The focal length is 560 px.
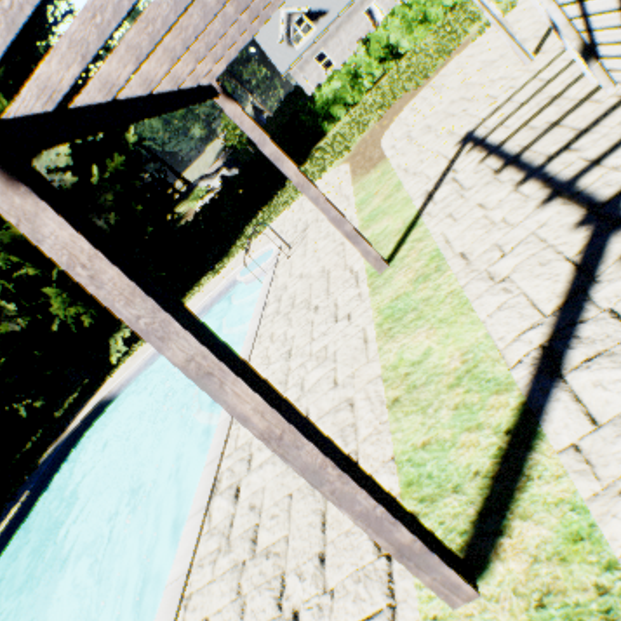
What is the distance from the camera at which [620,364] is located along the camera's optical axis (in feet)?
10.4

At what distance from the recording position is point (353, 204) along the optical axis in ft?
37.3

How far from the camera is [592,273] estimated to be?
3.94 metres

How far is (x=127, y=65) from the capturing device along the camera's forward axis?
3339 mm

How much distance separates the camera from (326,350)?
6571mm

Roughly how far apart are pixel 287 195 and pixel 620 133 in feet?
54.6

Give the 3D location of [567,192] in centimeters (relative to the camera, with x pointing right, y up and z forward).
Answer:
(226, 104, 507)

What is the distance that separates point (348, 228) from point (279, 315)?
9.26ft

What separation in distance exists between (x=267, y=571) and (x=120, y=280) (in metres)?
2.93

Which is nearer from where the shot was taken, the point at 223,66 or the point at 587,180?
the point at 587,180

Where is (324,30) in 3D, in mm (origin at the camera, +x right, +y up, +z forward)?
(954, 21815, 43637)

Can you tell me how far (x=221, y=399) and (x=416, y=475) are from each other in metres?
1.90

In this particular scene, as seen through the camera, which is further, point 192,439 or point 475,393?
point 192,439

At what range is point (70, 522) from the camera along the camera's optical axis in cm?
1603

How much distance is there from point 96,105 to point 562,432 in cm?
321

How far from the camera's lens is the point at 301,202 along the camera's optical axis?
1720 centimetres

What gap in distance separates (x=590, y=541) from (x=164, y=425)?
56.1 ft

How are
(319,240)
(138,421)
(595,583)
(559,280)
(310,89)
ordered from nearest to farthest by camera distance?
(595,583)
(559,280)
(319,240)
(138,421)
(310,89)

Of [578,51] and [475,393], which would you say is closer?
[475,393]

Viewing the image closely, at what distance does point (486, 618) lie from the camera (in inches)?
103

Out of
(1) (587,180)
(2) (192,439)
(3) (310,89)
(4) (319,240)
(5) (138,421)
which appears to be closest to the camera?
(1) (587,180)

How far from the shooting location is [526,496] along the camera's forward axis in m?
2.97

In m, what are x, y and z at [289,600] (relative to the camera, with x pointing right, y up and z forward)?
(-0.15, -1.95, 3.71)
